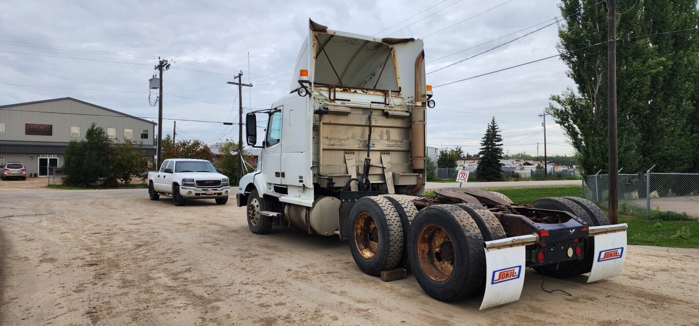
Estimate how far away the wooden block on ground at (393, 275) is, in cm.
564.8
